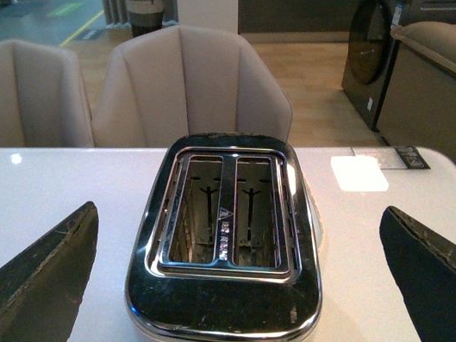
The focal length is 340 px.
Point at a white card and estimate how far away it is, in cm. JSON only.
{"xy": [359, 174], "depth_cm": 65.8}
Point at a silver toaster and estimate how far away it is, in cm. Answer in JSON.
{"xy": [223, 311], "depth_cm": 23.6}
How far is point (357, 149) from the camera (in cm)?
72.1
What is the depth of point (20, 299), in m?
0.065
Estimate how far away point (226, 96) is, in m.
0.904
